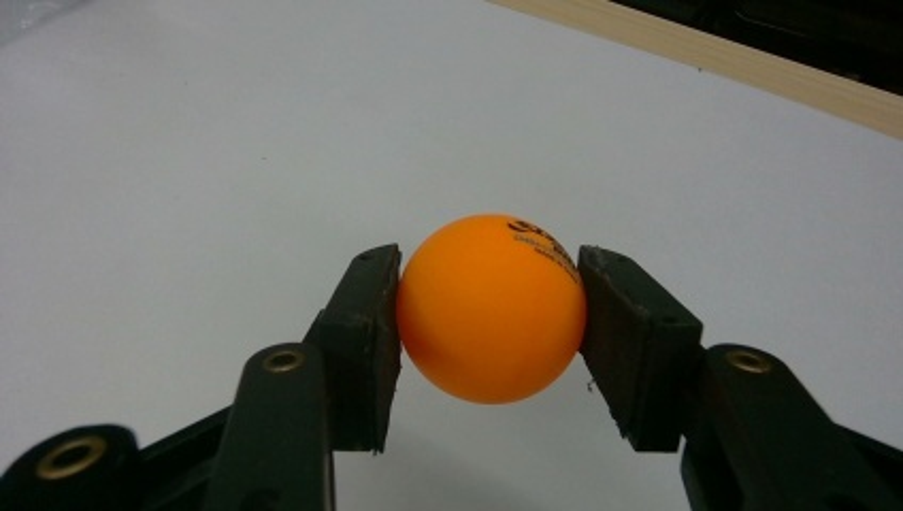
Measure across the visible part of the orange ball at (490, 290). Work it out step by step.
Real size ≈ 3.4 cm
Edge pixels: (490, 216), (490, 403)
Size in the image = 403 - 216 = 187 px
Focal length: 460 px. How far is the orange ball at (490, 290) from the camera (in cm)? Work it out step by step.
Depth = focal length * real size / size in the image = 460 * 3.4 / 187 = 8.4 cm
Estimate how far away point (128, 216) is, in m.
0.21
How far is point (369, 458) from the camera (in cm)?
16.3
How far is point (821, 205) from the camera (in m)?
0.24
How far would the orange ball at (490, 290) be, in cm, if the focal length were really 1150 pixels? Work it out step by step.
Depth = focal length * real size / size in the image = 1150 * 3.4 / 187 = 20.9 cm
